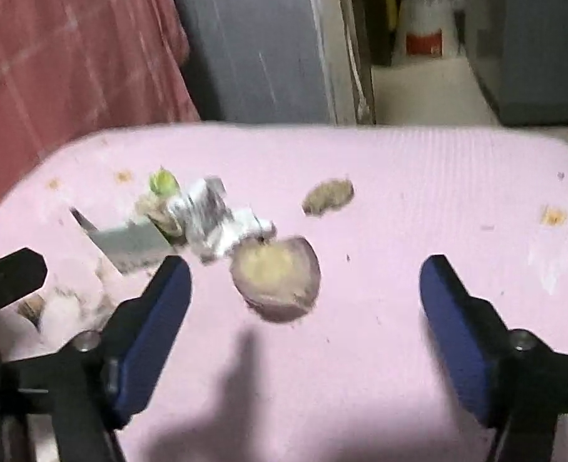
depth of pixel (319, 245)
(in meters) Close to 0.192 m.
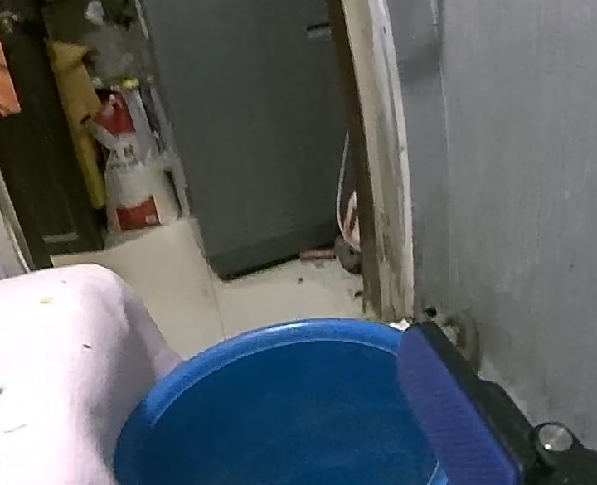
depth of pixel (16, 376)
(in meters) Close to 0.306 m.
